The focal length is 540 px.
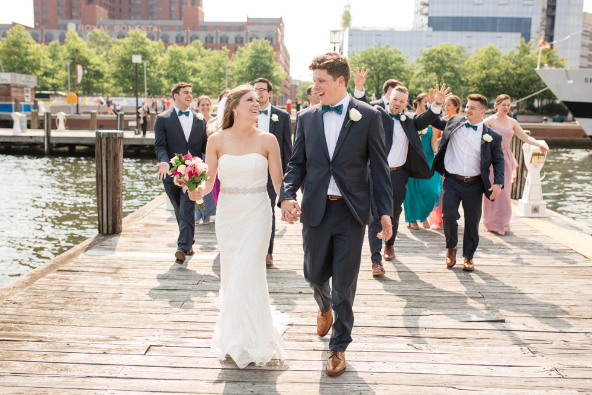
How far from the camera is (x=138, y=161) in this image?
86.2ft

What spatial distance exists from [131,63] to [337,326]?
210ft

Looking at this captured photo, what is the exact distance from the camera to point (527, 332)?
15.6ft

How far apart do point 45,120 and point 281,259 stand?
24112 mm

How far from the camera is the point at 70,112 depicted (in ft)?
156

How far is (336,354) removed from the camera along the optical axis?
12.9 ft

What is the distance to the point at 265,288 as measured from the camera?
13.7 ft

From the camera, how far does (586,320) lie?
16.7 ft

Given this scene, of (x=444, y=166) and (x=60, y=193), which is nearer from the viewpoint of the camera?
(x=444, y=166)

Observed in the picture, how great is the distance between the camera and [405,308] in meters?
5.32

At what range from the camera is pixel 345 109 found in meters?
3.97

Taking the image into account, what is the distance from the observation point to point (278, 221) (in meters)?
10.4

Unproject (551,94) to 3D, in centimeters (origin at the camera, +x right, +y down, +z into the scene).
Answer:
(2726, -1101, 5731)

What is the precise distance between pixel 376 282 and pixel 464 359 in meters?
2.09

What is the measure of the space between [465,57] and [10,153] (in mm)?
64464

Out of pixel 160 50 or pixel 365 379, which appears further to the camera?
pixel 160 50

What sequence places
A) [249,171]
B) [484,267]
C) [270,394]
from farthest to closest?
1. [484,267]
2. [249,171]
3. [270,394]

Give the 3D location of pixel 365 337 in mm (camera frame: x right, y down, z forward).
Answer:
(592, 1189, 4562)

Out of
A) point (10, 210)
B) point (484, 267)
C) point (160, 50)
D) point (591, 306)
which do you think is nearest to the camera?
point (591, 306)

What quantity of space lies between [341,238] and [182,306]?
2.10 m

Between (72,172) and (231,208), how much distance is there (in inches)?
768

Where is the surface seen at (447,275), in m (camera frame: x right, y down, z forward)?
(1.85, 0.95, 6.56)

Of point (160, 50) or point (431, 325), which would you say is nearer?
point (431, 325)
